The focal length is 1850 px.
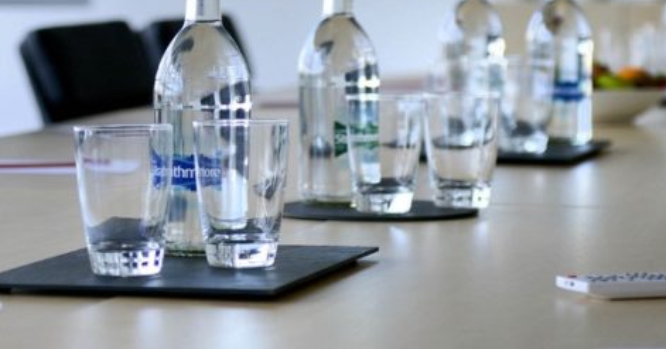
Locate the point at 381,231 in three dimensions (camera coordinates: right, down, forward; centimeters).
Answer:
(6, 7, 213)

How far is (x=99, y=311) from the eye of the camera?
5.11ft

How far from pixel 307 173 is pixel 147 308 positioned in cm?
78

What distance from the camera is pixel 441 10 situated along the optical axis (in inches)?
328

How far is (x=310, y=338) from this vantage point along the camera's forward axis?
4.77ft

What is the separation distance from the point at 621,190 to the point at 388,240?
2.34 feet

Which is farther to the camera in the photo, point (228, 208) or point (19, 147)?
point (19, 147)

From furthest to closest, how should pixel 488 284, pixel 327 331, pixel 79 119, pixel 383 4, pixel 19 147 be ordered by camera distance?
pixel 383 4 > pixel 79 119 > pixel 19 147 > pixel 488 284 > pixel 327 331

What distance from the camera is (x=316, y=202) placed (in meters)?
2.31

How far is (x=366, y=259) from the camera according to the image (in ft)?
6.26

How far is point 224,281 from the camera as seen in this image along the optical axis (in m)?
1.65

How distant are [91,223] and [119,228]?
3cm

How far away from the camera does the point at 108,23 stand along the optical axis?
4.49 metres

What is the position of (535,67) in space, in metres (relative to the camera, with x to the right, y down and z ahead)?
(0.33, -0.18, 3.09)

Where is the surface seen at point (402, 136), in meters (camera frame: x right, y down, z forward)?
(0.08, -0.05, 2.19)

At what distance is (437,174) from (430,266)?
50 centimetres

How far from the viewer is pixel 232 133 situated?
5.63 ft

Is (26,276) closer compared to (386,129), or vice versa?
(26,276)

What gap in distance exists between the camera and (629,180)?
2808 millimetres

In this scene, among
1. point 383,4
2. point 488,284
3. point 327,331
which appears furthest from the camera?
point 383,4

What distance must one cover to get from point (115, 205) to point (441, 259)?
416 millimetres

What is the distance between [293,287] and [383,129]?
538 millimetres

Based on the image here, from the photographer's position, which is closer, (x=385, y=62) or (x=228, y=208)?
(x=228, y=208)
